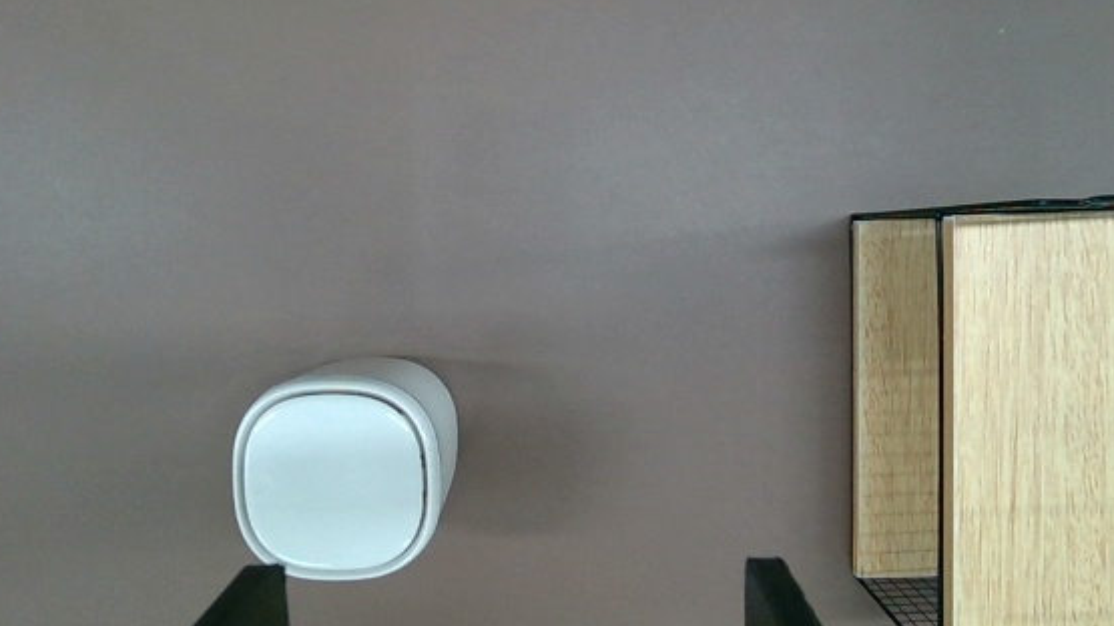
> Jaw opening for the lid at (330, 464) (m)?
0.118 m
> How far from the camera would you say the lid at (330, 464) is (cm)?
49.7 cm
